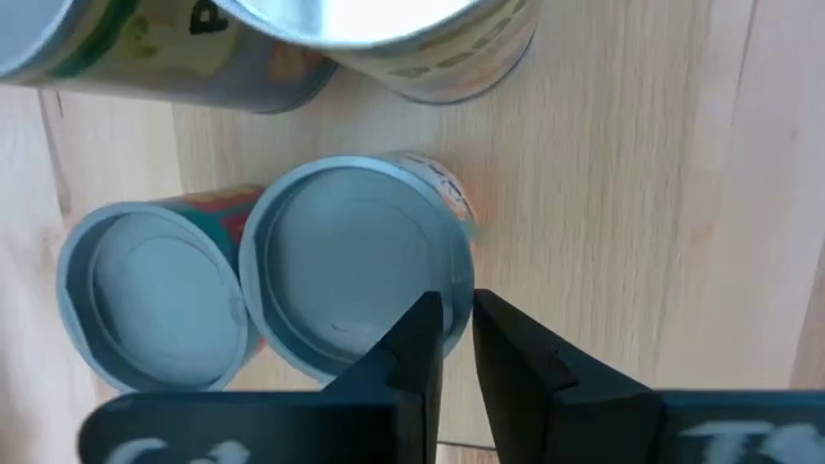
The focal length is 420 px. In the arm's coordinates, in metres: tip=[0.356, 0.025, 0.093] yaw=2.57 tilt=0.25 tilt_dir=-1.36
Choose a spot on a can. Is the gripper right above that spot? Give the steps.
Can: at (164, 335)
Where the gripper would land: (457, 300)
Offset right in the picture ≈ -0.095 m
Offset up in the picture ≈ -0.016 m
Picture right, in the arm's axes = (cos(yaw), sin(yaw)) = (cos(2.57), sin(2.57)) = (-0.841, 0.541)
Picture up, in the arm's axes = (-sin(yaw), cos(yaw)) = (-0.541, -0.841)
Move = offset right × picture right + offset up × picture up = -0.095 × (-0.841, 0.541) + (-0.016) × (-0.541, -0.841) = (0.089, -0.038) m
Goal = tip + move = (0.356, 0.025) + (0.089, -0.038) = (0.445, -0.013) m
Length of the move = √(0.089² + (-0.038)²) = 0.097 m
Lined up (within 0.02 m)? 0.097 ≥ 0.02, so no
